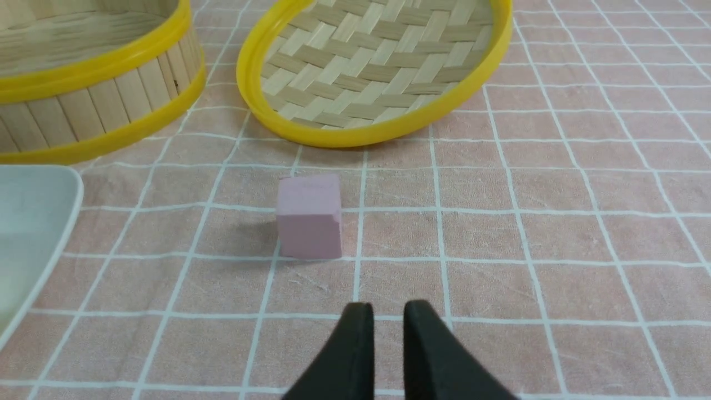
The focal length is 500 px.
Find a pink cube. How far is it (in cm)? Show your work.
Position in the image: (309, 193)
Opposite edges: (307, 176), (310, 258)
Span in the image = √((310 - 307)² + (258 - 176)²) = 82 px
Physical span ≈ 4.8 cm
Distance from the camera = focal length · physical span / span in the image = 500 · 4.8 / 82 = 29.3 cm
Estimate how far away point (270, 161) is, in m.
0.365
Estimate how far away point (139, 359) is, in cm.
25.0
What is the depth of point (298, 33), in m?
0.477
